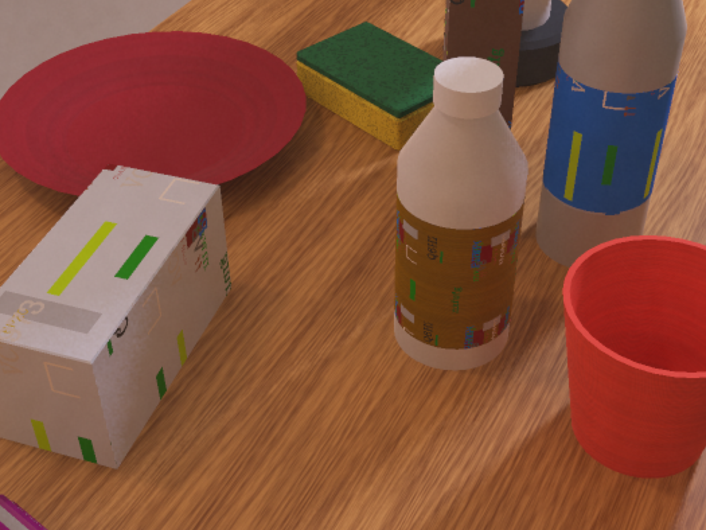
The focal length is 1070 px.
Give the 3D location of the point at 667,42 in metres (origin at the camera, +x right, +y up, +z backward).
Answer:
(0.150, 0.106, -0.508)

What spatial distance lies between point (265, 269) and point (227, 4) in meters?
0.323

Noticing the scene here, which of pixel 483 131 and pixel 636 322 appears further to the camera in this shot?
pixel 636 322

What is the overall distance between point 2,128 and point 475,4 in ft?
1.046

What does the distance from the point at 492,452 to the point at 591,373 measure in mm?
71

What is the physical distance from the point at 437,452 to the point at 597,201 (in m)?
0.165

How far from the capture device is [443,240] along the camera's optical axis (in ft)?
1.593

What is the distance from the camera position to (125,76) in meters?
0.744

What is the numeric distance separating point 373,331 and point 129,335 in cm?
13.8

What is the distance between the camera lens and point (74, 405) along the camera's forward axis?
1.544 feet

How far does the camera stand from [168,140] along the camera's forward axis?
0.691 m

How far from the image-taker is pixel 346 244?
616 mm

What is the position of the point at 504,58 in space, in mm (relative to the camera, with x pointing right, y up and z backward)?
(77, 105, -544)

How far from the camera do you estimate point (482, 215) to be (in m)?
0.476

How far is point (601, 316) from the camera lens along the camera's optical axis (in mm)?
505

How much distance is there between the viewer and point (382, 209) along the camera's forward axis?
2.102ft

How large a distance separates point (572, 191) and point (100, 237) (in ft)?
0.804

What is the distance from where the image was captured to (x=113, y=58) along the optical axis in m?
0.749

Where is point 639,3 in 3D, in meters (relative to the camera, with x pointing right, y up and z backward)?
(0.133, 0.122, -0.498)

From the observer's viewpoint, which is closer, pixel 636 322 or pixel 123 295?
pixel 123 295
